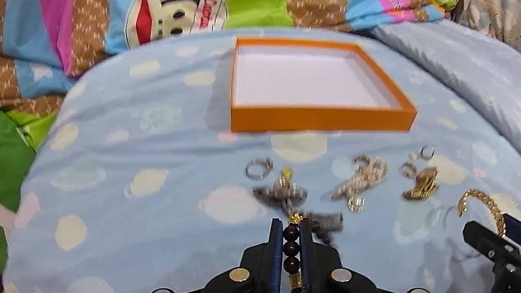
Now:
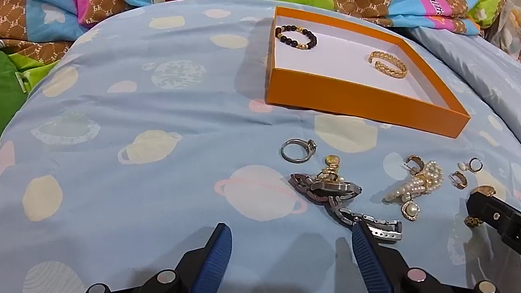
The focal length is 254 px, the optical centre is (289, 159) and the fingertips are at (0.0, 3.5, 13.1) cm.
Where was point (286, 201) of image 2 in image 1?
[250, 209]
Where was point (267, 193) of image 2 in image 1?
[236, 204]
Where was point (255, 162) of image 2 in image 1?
[226, 182]
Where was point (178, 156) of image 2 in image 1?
[168, 186]
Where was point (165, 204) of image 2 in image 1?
[163, 223]
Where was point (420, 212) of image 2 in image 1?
[365, 204]
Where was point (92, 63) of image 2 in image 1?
[87, 117]
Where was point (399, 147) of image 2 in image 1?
[348, 150]
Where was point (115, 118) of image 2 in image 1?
[115, 163]
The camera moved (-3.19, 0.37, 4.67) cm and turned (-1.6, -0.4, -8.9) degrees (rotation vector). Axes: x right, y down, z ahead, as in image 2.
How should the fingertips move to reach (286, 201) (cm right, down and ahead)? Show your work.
In image 1: (250, 209)
Lens distortion: small
Corrected for the turn = (250, 209) rotated by (1.6, 0.4, 8.9) degrees = (245, 195)
Disparity in x = 245 - 286 = -41 px
Pixels from centre = 245 - 289 = -44 px
Depth = (focal length × move right - pixels from centre × move ahead) / disparity = (254 × (-3.19) - (-44) × 4.67) / (-41) = (-810.26 - (-205.48)) / (-41) = -604.78 / (-41) = 14.8 cm
Right of the camera = (x - centre x) × depth / focal length = (286 - 289) × 14.8 / 254 = -0.2 cm
Down from the camera = (y - centre y) × depth / focal length = (201 - 159) × 14.8 / 254 = 2.4 cm
From the fingertips = (right, down, depth) - fingertips = (-0.2, 2.4, 14.8) - (0.0, 3.5, 13.1) = (-0.2, -1.1, 1.7) cm
Is that point where the fingertips would close? no
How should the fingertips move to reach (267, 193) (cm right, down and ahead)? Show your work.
In image 1: (236, 204)
Lens distortion: small
Corrected for the turn = (236, 204) rotated by (1.6, 0.4, 8.9) degrees = (232, 188)
Disparity in x = 232 - 267 = -35 px
Pixels from centre = 232 - 289 = -57 px
Depth = (focal length × move right - pixels from centre × move ahead) / disparity = (254 × (-3.19) - (-57) × 4.67) / (-35) = (-810.26 - (-266.19)) / (-35) = -544.07 / (-35) = 15.5 cm
Right of the camera = (x - centre x) × depth / focal length = (267 - 289) × 15.5 / 254 = -1.3 cm
Down from the camera = (y - centre y) × depth / focal length = (193 - 159) × 15.5 / 254 = 2.1 cm
From the fingertips = (right, down, depth) - fingertips = (-1.3, 2.1, 15.5) - (0.0, 3.5, 13.1) = (-1.3, -1.4, 2.4) cm
Is that point where the fingertips would close? no
